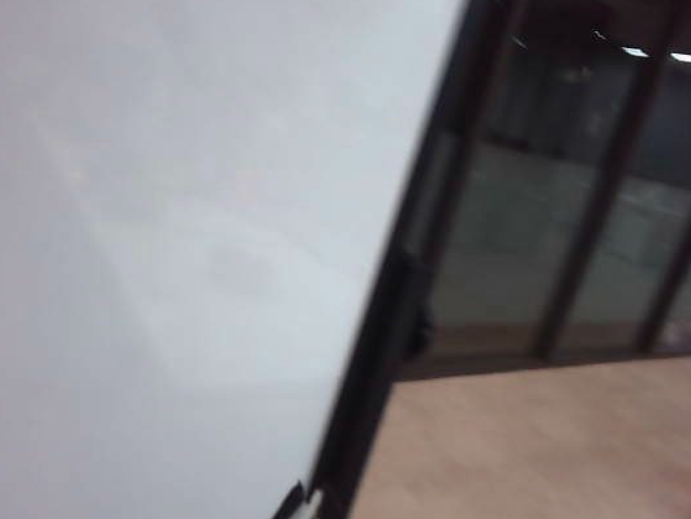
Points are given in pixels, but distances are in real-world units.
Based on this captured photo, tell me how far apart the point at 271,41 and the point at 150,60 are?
0.186 ft

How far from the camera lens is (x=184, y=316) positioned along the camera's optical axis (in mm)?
317

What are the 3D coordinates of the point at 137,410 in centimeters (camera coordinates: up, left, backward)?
(-8.1, 11.1, -32.3)

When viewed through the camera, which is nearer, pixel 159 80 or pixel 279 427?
pixel 159 80

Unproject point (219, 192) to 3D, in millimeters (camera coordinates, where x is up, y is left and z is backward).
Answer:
(34, 63, -301)

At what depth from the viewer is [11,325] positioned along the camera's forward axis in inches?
11.02

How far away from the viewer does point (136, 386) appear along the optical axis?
1.044 feet

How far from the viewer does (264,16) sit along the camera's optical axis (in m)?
0.28

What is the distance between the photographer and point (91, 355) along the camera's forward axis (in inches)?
11.87

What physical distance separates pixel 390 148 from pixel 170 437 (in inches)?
8.06

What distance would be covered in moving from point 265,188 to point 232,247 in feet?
0.12

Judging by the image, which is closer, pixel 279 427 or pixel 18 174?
pixel 18 174

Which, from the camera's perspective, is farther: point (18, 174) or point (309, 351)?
point (309, 351)

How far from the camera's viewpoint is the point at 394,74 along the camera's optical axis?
0.32 meters

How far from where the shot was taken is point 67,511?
0.33 metres

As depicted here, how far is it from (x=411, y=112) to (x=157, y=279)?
0.532ft

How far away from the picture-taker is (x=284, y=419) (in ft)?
1.22

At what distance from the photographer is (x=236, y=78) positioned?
284 mm

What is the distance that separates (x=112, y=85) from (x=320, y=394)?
214 mm

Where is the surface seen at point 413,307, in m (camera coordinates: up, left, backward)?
(-0.030, -0.043, -0.367)

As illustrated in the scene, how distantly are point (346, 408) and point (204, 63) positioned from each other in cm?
22.5
